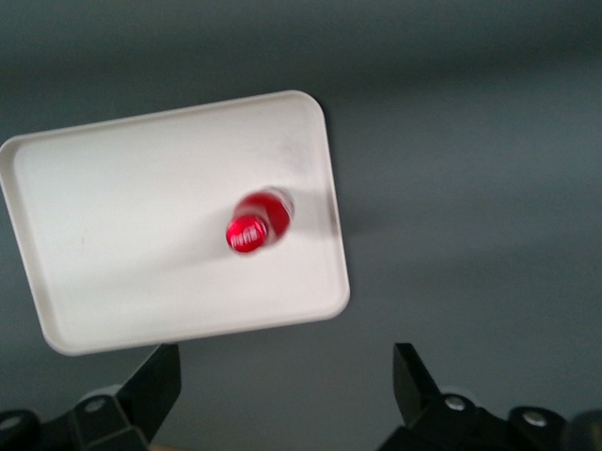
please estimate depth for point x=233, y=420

around 18.4 inches

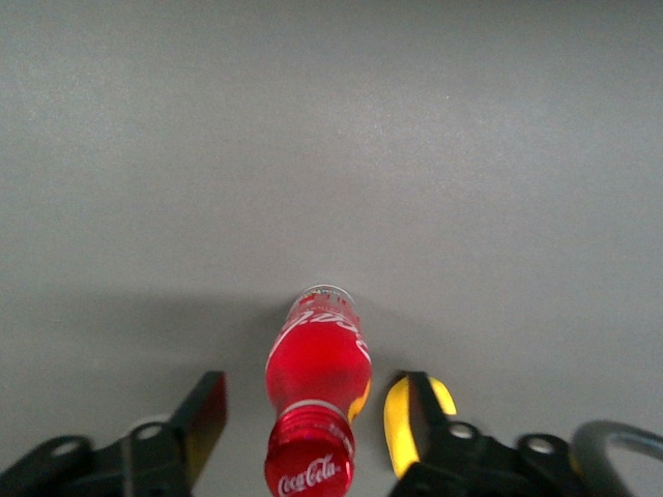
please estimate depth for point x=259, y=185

around 11.4 inches

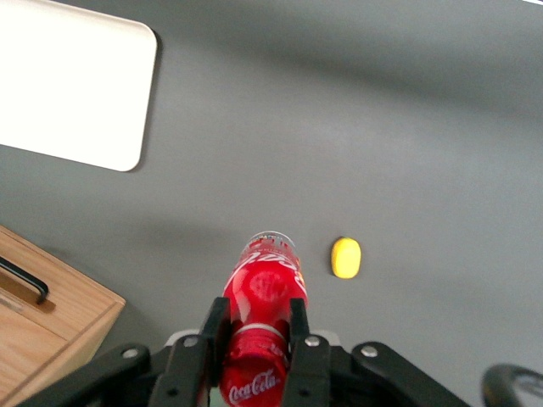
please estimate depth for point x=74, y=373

around 3.7 inches

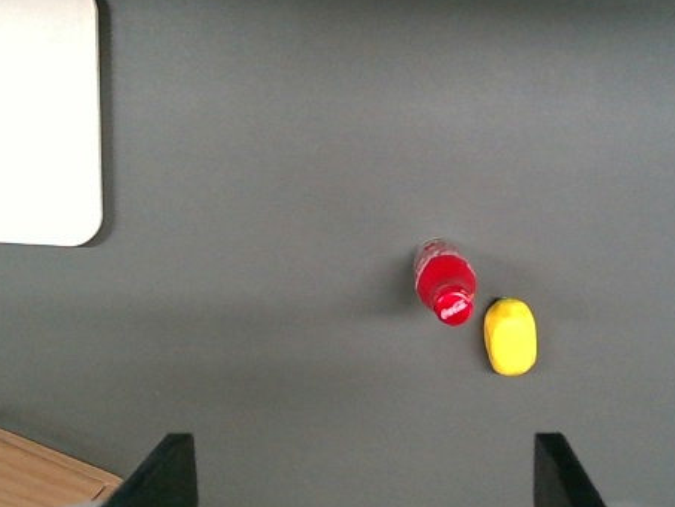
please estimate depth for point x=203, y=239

around 24.1 inches

